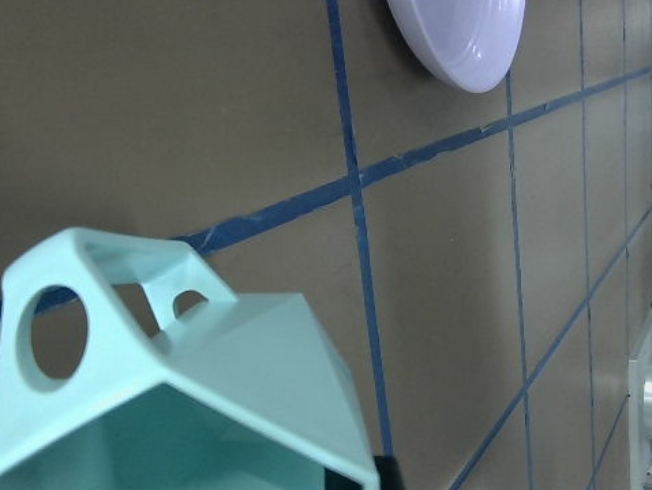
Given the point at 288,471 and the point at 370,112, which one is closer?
the point at 288,471

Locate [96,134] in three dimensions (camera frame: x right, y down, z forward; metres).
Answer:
(-0.073, -0.035, 0.201)

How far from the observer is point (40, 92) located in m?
0.185

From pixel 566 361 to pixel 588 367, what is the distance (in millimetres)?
109

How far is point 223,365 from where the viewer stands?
133 mm

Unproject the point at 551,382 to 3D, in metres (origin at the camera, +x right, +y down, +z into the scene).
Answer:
(0.232, 0.142, 0.650)

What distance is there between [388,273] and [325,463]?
0.236 meters

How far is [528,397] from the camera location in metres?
0.587

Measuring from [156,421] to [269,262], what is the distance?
9.7 centimetres

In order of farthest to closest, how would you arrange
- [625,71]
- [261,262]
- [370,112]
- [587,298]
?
1. [625,71]
2. [587,298]
3. [370,112]
4. [261,262]

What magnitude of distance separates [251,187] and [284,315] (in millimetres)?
100

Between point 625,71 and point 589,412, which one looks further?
point 625,71

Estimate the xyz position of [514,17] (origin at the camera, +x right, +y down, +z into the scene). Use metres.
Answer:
(0.131, -0.158, 0.450)

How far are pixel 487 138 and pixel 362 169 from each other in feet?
0.603

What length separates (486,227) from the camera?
485 millimetres

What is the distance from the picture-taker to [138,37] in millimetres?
214

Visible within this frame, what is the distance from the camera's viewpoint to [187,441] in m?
0.201

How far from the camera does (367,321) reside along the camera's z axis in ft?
1.132

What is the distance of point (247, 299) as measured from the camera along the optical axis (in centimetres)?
19.5

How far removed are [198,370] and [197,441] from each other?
0.295ft

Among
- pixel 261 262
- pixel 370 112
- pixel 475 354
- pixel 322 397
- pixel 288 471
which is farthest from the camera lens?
pixel 475 354

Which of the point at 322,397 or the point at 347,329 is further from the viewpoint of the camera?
the point at 347,329

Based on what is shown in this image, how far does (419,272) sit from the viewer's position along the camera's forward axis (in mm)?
395
